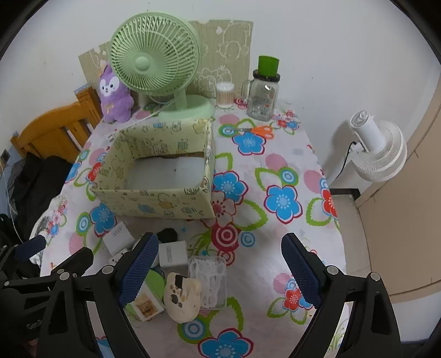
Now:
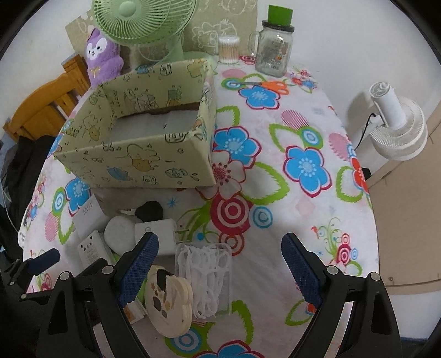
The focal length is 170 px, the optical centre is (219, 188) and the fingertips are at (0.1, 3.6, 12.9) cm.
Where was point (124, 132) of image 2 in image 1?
[142, 172]
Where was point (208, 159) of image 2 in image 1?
[210, 202]
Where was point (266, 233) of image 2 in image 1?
[250, 250]
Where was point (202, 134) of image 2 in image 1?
[207, 188]
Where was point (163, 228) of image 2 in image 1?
[178, 247]
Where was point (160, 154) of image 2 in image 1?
[180, 199]
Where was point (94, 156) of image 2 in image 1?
[131, 197]
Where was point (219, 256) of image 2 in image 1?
[217, 266]
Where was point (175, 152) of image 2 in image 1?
[190, 198]
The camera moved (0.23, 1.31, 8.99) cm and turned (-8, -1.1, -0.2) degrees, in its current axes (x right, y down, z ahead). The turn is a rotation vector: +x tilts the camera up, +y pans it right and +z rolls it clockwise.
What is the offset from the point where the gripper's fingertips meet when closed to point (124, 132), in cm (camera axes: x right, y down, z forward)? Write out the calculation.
In image 1: (142, 172)
Lens distortion: too large to triangulate
Estimated depth ≈ 25.1 cm
Right of the camera ≈ -16.4 cm
Down from the camera ≈ -9.7 cm
Offset = (right, down, depth) - fingertips = (-16.4, -9.7, 25.1) - (0.1, 3.6, 12.9) = (-16.5, -13.3, 12.2) cm
Between the fingers? no
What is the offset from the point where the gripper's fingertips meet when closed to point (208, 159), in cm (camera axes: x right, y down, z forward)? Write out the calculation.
In image 1: (210, 202)
Lens distortion: small
Without the rotation = (210, 202) rotated by (8, 1.1, 0.2) degrees = (213, 178)
Disparity in y = 178 - 159 = 19 px
Pixels from centre = 178 - 188 = -10 px
Depth = (focal length × move down - pixels from centre × move ahead) / disparity = (170 × 1.31 - (-10) × 8.99) / 19 = (222.7 - (-89.9)) / 19 = 312.6 / 19 = 16.5 cm
Right of the camera = (x - centre x) × depth / focal length = (208 - 219) × 16.5 / 170 = -1.1 cm
Down from the camera = (y - centre y) × depth / focal length = (159 - 188) × 16.5 / 170 = -2.8 cm
Offset = (right, down, depth) - fingertips = (-1.1, -2.8, 16.5) - (0.1, 3.6, 12.9) = (-1.2, -6.4, 3.6) cm
Between the fingers? no
